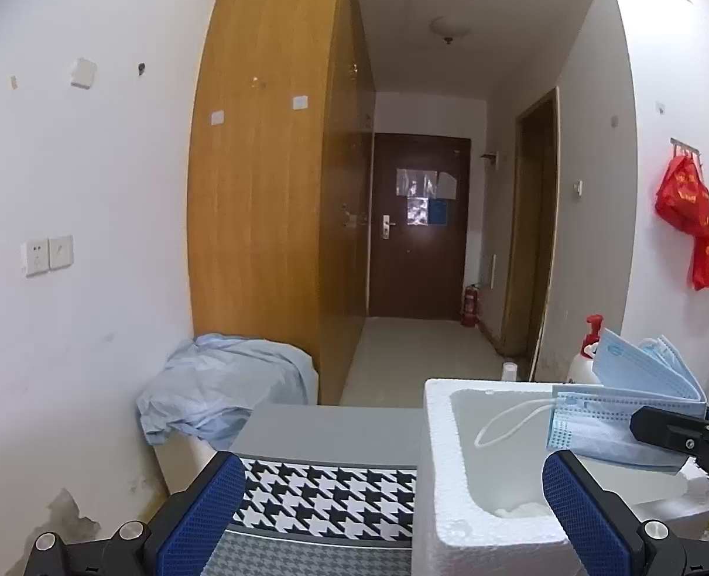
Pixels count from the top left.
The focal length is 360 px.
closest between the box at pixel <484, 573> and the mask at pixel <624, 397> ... box
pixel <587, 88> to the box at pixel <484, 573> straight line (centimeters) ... 210
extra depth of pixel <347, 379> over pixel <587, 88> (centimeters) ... 99
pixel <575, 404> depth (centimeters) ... 16
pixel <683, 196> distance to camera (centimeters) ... 94
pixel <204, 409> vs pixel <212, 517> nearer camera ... pixel <212, 517>
